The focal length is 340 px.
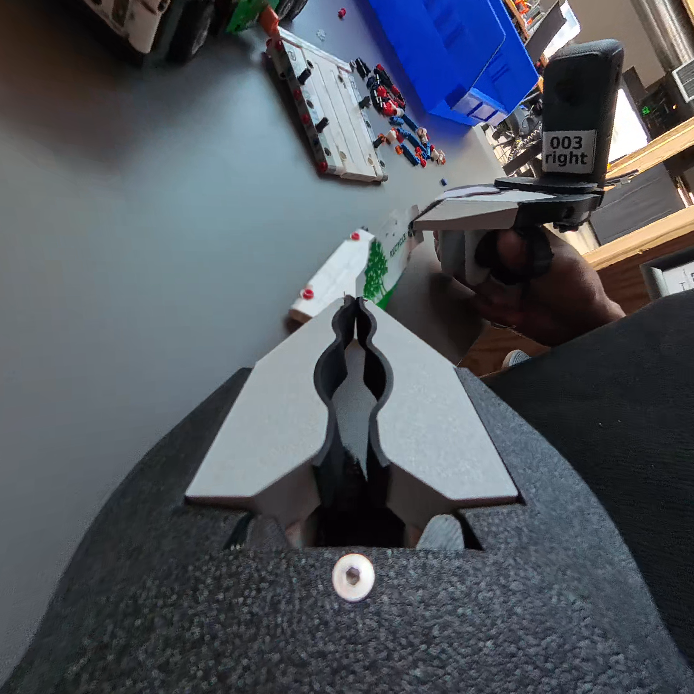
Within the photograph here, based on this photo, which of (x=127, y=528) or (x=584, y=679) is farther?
(x=127, y=528)

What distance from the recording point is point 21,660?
0.081 meters

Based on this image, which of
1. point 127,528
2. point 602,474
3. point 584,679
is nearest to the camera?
point 584,679

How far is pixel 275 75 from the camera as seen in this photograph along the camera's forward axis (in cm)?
22.4

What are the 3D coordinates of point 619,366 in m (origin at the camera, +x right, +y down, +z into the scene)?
(0.158, 0.010, 0.192)

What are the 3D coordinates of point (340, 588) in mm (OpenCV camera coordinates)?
(-1, 34, 50)

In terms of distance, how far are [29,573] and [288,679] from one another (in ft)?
0.282

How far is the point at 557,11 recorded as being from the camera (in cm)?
231.3

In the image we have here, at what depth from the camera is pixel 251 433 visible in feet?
0.257

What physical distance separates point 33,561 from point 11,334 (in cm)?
6.0

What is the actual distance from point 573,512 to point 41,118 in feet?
0.640

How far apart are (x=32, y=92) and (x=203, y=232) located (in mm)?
69

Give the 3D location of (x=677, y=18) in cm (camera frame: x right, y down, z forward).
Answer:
(443.6, -443.0, 431.4)

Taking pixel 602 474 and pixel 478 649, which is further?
pixel 602 474

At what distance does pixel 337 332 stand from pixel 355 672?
0.084m

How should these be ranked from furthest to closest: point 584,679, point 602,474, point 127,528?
point 602,474
point 127,528
point 584,679

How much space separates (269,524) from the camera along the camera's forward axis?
0.060 meters

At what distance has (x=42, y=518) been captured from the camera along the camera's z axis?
9.3 cm

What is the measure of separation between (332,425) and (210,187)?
5.44 inches

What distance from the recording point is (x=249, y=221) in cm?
17.0

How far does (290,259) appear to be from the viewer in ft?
0.592

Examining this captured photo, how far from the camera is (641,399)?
16.9 cm
